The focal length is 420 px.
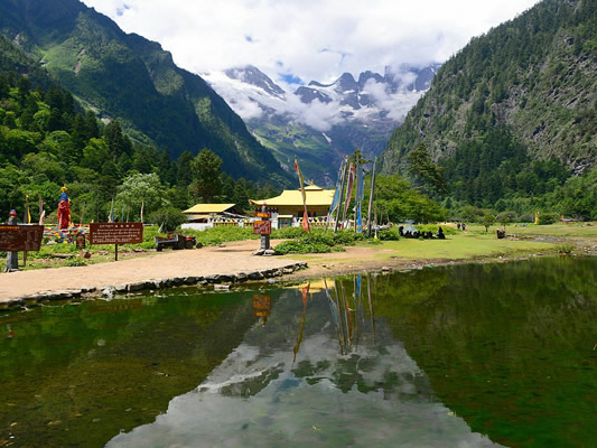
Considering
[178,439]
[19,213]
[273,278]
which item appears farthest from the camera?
[19,213]

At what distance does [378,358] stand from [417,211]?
219 feet

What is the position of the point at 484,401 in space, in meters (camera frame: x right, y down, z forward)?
(2.90, 2.77, 6.68)

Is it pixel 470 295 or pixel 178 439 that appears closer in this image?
pixel 178 439

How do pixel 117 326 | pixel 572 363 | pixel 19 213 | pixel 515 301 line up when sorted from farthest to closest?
pixel 19 213, pixel 515 301, pixel 117 326, pixel 572 363

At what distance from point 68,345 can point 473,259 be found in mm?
26868

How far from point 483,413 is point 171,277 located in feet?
46.6

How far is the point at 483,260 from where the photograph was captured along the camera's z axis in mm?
29629

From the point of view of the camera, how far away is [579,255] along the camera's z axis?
3307cm

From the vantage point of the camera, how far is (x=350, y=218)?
202 ft

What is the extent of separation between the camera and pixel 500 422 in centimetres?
599

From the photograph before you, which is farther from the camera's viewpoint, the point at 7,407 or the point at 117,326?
the point at 117,326

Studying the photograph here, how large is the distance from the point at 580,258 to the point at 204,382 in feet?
107

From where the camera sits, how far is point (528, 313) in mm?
13207

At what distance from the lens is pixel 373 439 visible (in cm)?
558

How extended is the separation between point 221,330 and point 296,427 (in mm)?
5506

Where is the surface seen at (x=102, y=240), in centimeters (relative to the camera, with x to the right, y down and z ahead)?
(-1111, 93, 2390)

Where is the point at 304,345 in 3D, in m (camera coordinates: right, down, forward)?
(0.13, 2.86, 9.98)

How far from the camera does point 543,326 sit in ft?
37.4

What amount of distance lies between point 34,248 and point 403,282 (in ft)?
58.2

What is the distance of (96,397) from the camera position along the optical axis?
6901 mm

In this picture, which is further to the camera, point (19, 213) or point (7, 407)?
point (19, 213)

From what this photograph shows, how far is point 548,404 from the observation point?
6.51m
